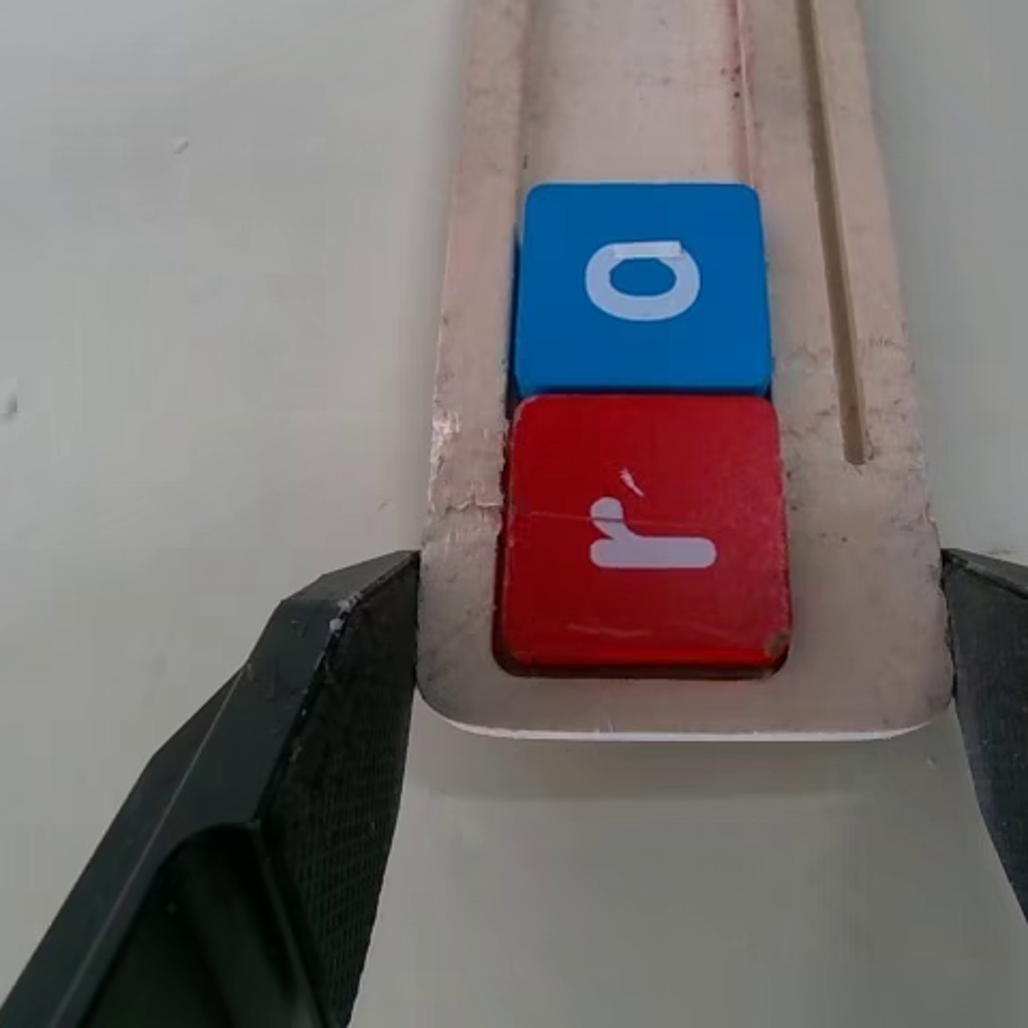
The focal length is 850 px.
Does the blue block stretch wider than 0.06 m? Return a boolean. False
